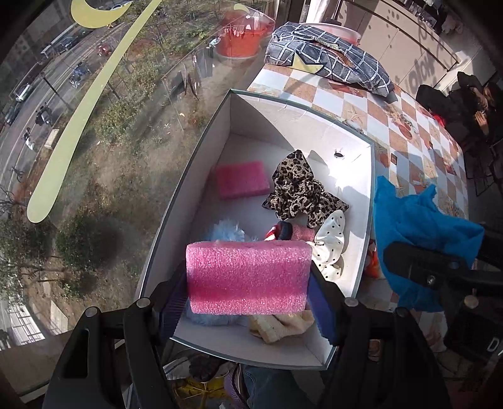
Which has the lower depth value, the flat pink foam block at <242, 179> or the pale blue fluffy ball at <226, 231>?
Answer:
the pale blue fluffy ball
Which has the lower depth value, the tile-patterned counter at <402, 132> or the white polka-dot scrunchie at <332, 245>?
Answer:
the white polka-dot scrunchie
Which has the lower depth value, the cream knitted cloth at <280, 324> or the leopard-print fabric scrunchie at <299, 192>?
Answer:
the cream knitted cloth
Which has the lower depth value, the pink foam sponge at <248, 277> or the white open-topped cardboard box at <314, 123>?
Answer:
the pink foam sponge
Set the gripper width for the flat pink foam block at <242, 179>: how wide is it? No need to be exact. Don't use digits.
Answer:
forty-nine millimetres
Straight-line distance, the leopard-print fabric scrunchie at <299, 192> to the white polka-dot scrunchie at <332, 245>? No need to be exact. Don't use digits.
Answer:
eighty-three millimetres
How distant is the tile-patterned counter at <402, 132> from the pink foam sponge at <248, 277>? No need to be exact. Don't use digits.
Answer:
five hundred twenty-six millimetres
